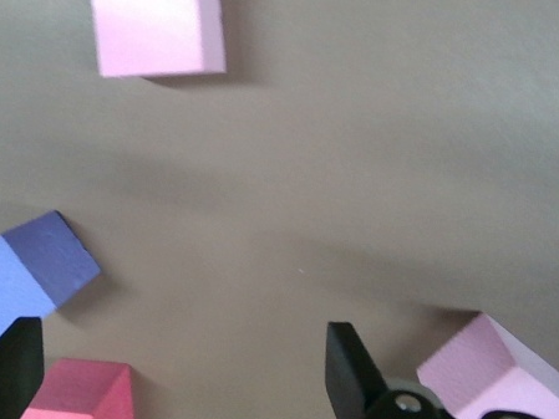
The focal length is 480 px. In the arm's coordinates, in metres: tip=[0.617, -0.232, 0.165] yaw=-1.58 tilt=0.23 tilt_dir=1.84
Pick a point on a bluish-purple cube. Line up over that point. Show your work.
Bluish-purple cube: pixel (32, 265)
Spot straight below the gripper: (254, 219)
Offset right in the picture ~ -0.136 m
Offset up in the picture ~ -0.023 m
Picture right, in the arm's axes = (cos(yaw), sin(yaw)) = (cos(-1.58), sin(-1.58)) = (-0.009, -1.000)
Picture up, in the arm's axes = (-sin(yaw), cos(yaw)) = (1.000, -0.009)
Move = offset right * picture right + offset up * picture up = -0.136 * (-0.009, -1.000) + (-0.023) * (1.000, -0.009) = (-0.022, 0.136) m
Target = tip + move = (0.617, -0.232) + (-0.022, 0.136) = (0.595, -0.096) m
Distance to move = sqrt((-0.022)**2 + 0.136**2) = 0.138 m
Lined up to begin with (within 0.02 m)? 0.138 >= 0.02, so no
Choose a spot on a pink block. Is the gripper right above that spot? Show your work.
Pink block: pixel (80, 414)
Spot straight below the gripper: (254, 219)
Offset right in the picture ~ -0.108 m
Offset up in the picture ~ -0.124 m
Picture right, in the arm's axes = (cos(yaw), sin(yaw)) = (cos(-1.58), sin(-1.58)) = (-0.009, -1.000)
Picture up, in the arm's axes = (-sin(yaw), cos(yaw)) = (1.000, -0.009)
Move = offset right * picture right + offset up * picture up = -0.108 * (-0.009, -1.000) + (-0.124) * (1.000, -0.009) = (-0.123, 0.109) m
Target = tip + move = (0.617, -0.232) + (-0.123, 0.109) = (0.494, -0.123) m
Distance to move = sqrt((-0.123)**2 + 0.109**2) = 0.164 m
Lined up (within 0.02 m)? 0.164 >= 0.02, so no
